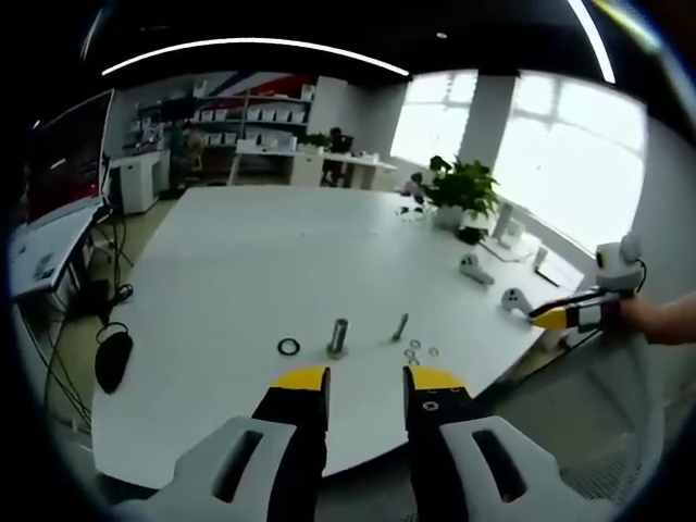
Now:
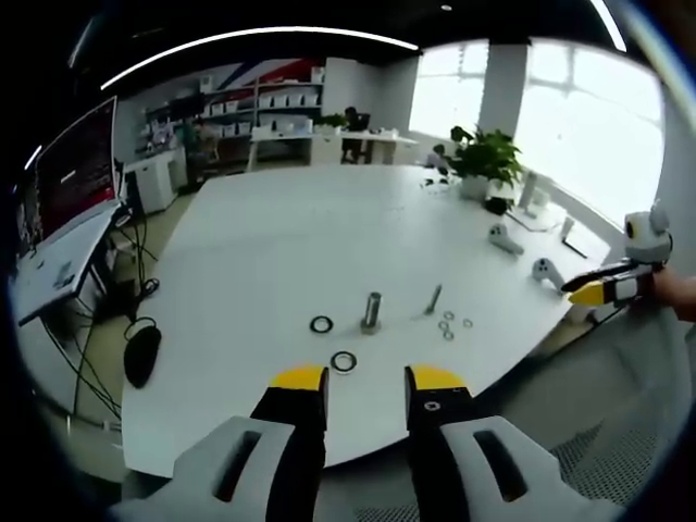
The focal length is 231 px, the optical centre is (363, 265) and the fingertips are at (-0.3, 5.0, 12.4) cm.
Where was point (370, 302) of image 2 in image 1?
[337, 328]
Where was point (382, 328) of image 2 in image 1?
[348, 354]
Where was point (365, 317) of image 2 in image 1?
[332, 342]
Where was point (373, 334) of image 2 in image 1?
[339, 359]
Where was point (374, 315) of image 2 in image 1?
[340, 341]
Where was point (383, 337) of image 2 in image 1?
[349, 362]
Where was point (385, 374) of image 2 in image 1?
[353, 397]
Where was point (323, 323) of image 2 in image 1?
[290, 345]
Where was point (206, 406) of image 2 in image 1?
[177, 418]
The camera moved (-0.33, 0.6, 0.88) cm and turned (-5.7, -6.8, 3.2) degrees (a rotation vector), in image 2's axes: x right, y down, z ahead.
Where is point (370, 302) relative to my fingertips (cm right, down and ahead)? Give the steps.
In image 1: (337, 328)
Lens distortion: small
Without the rotation = (337, 328) rotated by (5.7, 6.8, -3.2) degrees = (368, 304)
Disparity in x = 368 − 370 = -2 px, too small to triangulate
Estimated depth ≈ 31.6 cm
Right of the camera = (x − centre x) × depth / focal length = (370 − 363) × 31.6 / 231 = 1.0 cm
Down from the camera = (y − centre y) × depth / focal length = (302 − 265) × 31.6 / 231 = 5.1 cm
Offset = (right, down, depth) − fingertips = (1.0, 5.1, 31.6) − (-0.3, 5.0, 12.4) = (1.3, 0.1, 19.2) cm
Between the fingers? no
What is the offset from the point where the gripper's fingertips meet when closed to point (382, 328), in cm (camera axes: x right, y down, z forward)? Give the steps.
In image 1: (348, 354)
Lens distortion: small
Without the rotation = (348, 354) rotated by (5.7, 6.8, -3.2) degrees = (380, 328)
Disparity in x = 380 − 382 = -2 px, too small to triangulate
Estimated depth ≈ 34.9 cm
Right of the camera ≈ 2.8 cm
Down from the camera ≈ 9.8 cm
Offset = (right, down, depth) − fingertips = (2.8, 9.8, 34.9) − (-0.3, 5.0, 12.4) = (3.1, 4.8, 22.5) cm
Between the fingers? no
